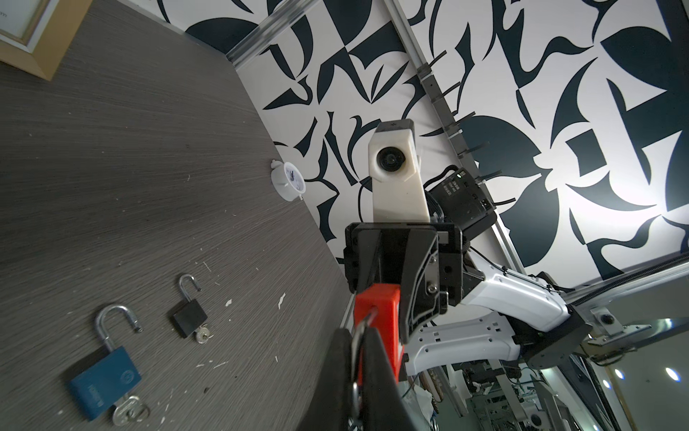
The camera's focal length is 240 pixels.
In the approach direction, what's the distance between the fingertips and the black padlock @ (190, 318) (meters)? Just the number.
0.137
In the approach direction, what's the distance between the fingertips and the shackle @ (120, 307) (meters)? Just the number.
0.109
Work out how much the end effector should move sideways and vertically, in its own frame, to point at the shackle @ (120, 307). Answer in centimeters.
22.4 left and 9.9 down
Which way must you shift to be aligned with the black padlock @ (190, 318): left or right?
left
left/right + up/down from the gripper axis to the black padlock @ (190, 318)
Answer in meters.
0.188 left and 0.147 down
